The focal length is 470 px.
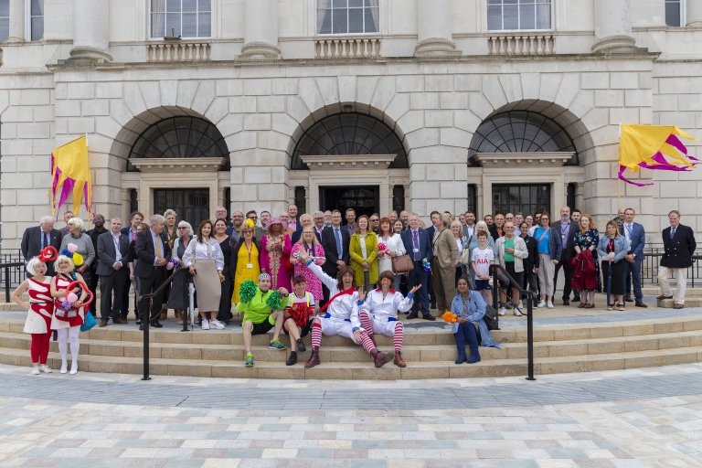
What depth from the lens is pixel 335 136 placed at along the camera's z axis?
48.7 ft

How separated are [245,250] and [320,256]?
136 cm

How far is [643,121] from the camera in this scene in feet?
43.8

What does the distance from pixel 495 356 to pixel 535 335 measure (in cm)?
105

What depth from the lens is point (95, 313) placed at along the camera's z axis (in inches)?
381

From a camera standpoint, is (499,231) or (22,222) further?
(22,222)

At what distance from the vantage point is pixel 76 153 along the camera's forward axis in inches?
537

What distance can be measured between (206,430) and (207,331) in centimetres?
312

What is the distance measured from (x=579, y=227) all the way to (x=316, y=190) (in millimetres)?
7442

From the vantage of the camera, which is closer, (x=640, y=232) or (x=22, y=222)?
(x=640, y=232)

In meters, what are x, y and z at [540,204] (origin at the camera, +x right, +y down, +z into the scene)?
(5.98, -0.94, 14.68)

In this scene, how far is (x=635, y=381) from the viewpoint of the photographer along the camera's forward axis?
22.5 ft

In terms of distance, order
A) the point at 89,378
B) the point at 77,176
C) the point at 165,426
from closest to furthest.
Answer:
the point at 165,426, the point at 89,378, the point at 77,176

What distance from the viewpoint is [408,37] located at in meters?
14.1

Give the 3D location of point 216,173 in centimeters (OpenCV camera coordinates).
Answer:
(-421, -190, 1455)

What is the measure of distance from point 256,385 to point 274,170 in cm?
801

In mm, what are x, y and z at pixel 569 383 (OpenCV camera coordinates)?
(3190, 2178, 6789)

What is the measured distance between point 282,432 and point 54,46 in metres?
15.2

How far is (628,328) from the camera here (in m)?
8.37

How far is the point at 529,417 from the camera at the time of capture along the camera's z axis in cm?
548

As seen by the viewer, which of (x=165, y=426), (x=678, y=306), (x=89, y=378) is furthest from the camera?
(x=678, y=306)

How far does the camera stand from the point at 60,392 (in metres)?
6.53

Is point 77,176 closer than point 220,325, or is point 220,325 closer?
point 220,325
